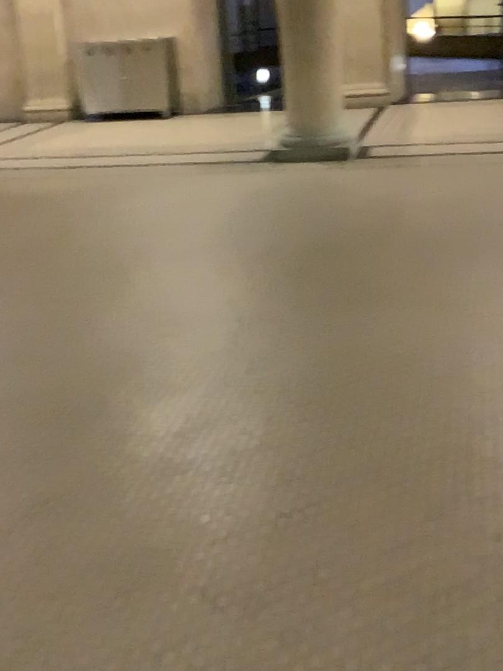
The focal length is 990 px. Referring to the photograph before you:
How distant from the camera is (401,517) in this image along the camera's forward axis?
3.00 m

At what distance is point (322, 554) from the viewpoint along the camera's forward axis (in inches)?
112

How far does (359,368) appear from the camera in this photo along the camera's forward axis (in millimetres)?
4110

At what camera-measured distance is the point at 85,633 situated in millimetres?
2573

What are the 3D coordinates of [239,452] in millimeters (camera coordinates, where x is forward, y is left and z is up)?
(3470, 44, -399)

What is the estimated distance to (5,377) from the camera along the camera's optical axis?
14.0ft

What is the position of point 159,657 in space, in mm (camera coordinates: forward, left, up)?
(2469, 221, -767)

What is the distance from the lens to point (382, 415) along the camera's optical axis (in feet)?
12.1

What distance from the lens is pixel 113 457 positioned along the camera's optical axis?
3494 millimetres

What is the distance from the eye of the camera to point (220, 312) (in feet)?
16.1

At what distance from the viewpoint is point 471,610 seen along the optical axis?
8.42 ft
